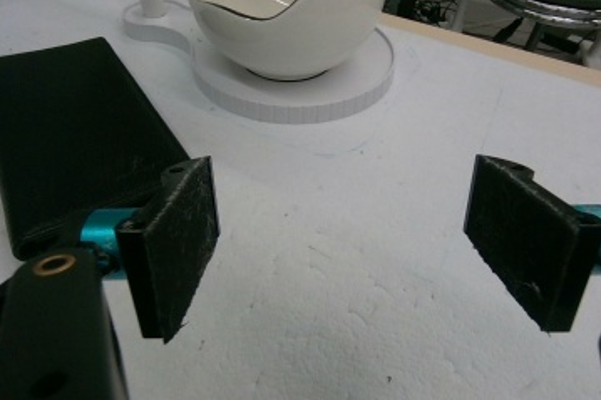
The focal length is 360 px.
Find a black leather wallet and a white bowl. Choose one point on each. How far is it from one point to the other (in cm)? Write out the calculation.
Black leather wallet: at (84, 144), depth ~ 21.0 cm
White bowl: at (287, 37), depth ~ 21.8 cm
Offset in the image plane ~ 13.4 cm
Depth offset = 21.8 - 21.0 = 0.8 cm
Straight-line distance = sqrt(offset in the image plane**2 + depth offset**2) = sqrt(13.4**2 + 0.8**2) = 13.4 cm
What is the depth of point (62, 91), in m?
0.244
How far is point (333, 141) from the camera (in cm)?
24.8
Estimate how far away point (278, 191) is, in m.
0.217
